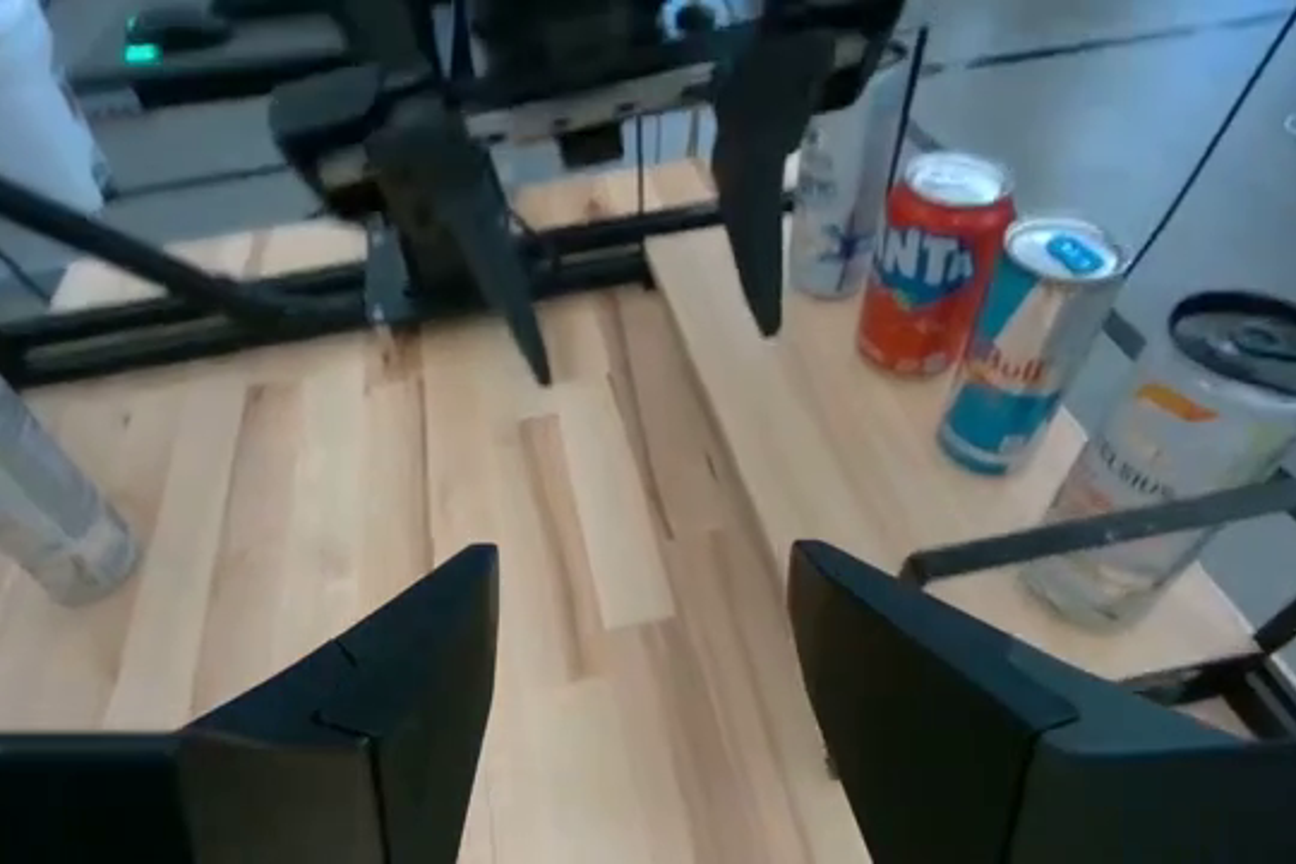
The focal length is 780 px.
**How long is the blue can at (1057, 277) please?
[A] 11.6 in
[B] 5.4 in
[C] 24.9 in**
B

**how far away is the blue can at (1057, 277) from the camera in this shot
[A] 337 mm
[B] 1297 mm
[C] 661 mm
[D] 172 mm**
A

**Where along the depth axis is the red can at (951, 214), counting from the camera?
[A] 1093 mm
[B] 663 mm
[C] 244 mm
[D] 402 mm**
D

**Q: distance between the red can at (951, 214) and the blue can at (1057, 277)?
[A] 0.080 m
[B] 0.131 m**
A

